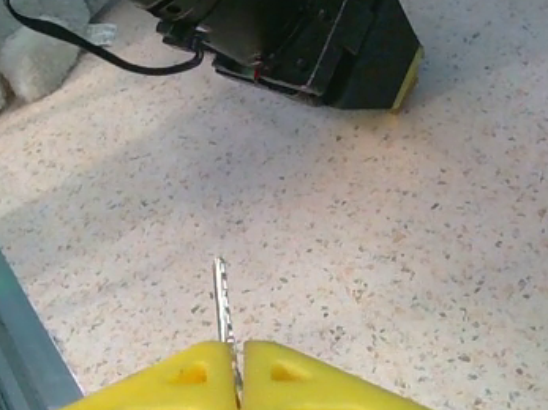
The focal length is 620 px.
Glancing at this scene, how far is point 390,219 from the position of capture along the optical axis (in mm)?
312

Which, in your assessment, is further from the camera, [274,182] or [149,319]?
[274,182]

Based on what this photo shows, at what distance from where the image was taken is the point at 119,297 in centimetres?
33.7

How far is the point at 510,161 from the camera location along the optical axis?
310mm

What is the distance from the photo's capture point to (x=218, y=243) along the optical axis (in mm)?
338

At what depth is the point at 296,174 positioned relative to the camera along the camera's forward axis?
0.349 metres

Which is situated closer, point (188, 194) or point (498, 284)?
point (498, 284)

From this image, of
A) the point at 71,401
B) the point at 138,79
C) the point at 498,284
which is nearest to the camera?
the point at 498,284

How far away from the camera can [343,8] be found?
256mm

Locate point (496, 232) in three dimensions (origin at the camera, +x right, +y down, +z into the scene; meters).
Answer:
(0.101, 0.012, 0.290)

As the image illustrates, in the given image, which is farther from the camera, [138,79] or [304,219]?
[138,79]

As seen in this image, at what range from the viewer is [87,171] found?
0.409m

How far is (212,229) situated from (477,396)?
0.158 m

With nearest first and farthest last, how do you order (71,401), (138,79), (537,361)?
1. (537,361)
2. (71,401)
3. (138,79)

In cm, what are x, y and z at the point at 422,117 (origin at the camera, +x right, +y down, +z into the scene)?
(8.1, -4.9, 34.4)

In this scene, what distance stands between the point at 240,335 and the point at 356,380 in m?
0.224

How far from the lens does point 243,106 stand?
39.8cm

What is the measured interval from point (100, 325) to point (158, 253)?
0.162 ft

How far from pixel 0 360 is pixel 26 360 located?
0.058ft

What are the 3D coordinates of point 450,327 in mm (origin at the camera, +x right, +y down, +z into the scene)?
(74, 51, 271)

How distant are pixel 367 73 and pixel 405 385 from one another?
0.138 meters

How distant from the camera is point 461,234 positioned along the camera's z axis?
0.296 metres

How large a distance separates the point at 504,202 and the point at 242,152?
151 millimetres
